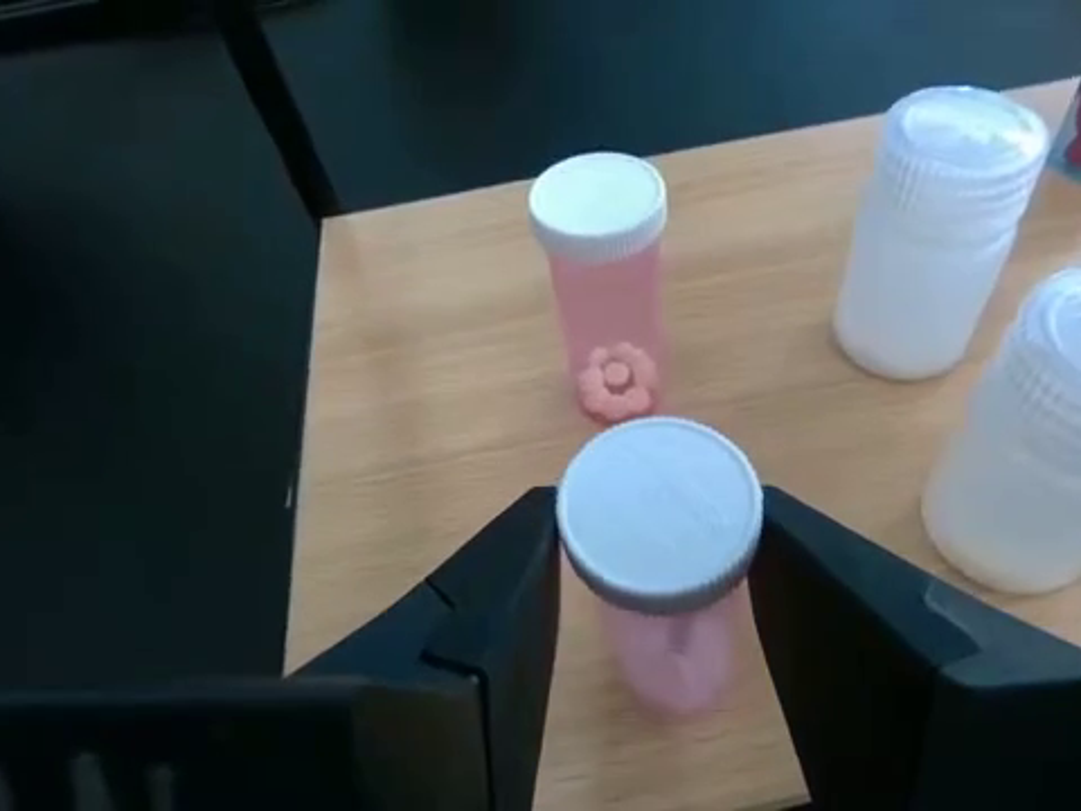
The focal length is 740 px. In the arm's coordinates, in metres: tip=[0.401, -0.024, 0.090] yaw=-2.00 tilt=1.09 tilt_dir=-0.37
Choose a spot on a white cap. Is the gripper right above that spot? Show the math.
White cap: pixel (658, 517)
Spot straight below the gripper: (667, 531)
Offset right in the picture ≈ -0.001 m
Offset up in the picture ≈ -0.008 m
Picture right, in the arm's axes = (cos(yaw), sin(yaw)) = (cos(-2.00), sin(-2.00)) = (-0.416, -0.909)
Picture up, in the arm's axes = (-sin(yaw), cos(yaw)) = (0.909, -0.416)
Move = offset right × picture right + offset up × picture up = -0.001 × (-0.416, -0.909) + (-0.008) × (0.909, -0.416) = (-0.007, 0.004) m
Target = tip + move = (0.401, -0.024) + (-0.007, 0.004) = (0.394, -0.020) m
Length of the move = √((-0.007)² + 0.004²) = 0.008 m
Lined up (within 0.02 m)? 0.008 < 0.02, so yes
